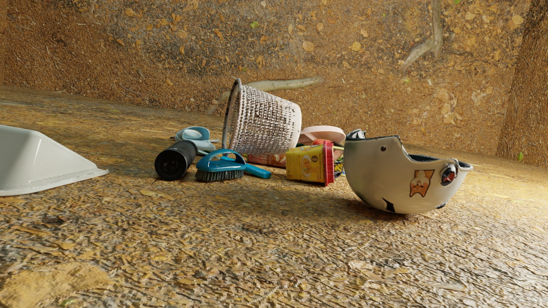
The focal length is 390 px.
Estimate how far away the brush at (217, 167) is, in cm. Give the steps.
Edge pixels: (196, 167), (245, 162)
Real size across the view ≈ 11.4 cm
Size in pixels = √((245 - 196)² + (167 - 162)²) = 49 px
Distance = focal length × real size / size in pixels = 390 × 11.4 / 49 = 90.7 cm
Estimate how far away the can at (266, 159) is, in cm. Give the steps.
Edge pixels: (247, 159), (285, 160)
Real size across the view ≈ 11.8 cm
Size in pixels = √((285 - 247)² + (160 - 159)²) = 38 px
Distance = focal length × real size / size in pixels = 390 × 11.8 / 38 = 121.1 cm
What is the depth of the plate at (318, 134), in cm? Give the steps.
Edge pixels: (299, 137), (345, 135)
Real size across the view ≈ 16.2 cm
Size in pixels = √((345 - 299)² + (137 - 135)²) = 46 px
Distance = focal length × real size / size in pixels = 390 × 16.2 / 46 = 137.3 cm
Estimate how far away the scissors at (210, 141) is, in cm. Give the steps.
Edge pixels: (169, 138), (220, 141)
Real size across the view ≈ 19.2 cm
Size in pixels = √((220 - 169)² + (141 - 138)²) = 51 px
Distance = focal length × real size / size in pixels = 390 × 19.2 / 51 = 146.8 cm
